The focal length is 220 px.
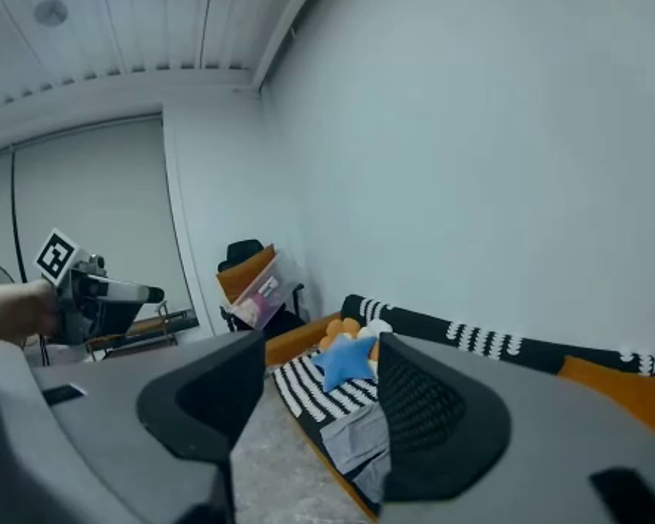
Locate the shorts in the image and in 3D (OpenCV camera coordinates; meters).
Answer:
(363,431), at (0.143, 0.690, 0.809)

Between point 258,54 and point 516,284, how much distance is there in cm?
274.3

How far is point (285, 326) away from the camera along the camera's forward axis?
1.801 m

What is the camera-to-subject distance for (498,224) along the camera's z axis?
67.9 cm

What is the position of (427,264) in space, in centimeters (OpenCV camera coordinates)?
(47.1, 1.9, 100.6)

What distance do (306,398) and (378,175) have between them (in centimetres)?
121.1

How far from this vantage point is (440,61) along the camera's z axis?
0.613 m

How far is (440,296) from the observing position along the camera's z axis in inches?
38.81

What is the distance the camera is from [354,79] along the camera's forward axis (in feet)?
3.307

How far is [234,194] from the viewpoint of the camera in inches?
76.56

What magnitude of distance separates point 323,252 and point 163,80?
233.9cm

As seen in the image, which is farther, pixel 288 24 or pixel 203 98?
pixel 203 98

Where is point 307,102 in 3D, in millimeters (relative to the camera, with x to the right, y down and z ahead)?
(-158, -1225, 1450)

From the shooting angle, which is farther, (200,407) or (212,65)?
(212,65)

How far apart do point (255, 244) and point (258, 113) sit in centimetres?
142.2

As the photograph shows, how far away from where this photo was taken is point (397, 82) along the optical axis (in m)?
0.810

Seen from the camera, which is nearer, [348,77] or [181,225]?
[348,77]

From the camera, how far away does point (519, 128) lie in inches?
19.88
